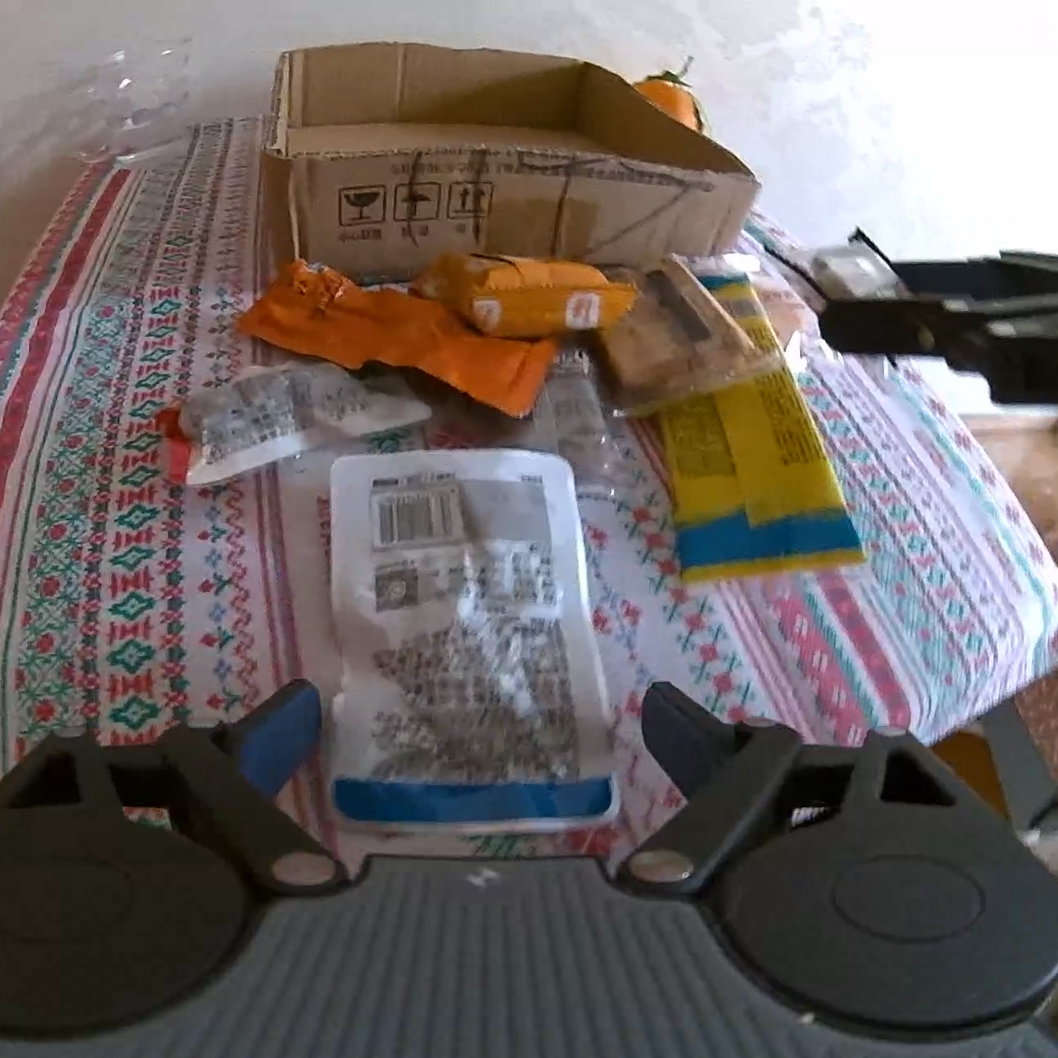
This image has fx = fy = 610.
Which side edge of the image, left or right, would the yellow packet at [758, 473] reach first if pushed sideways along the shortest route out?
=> right
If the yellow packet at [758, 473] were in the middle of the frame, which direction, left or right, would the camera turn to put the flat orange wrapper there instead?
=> left
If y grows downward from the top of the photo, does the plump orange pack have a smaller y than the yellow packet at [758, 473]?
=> yes
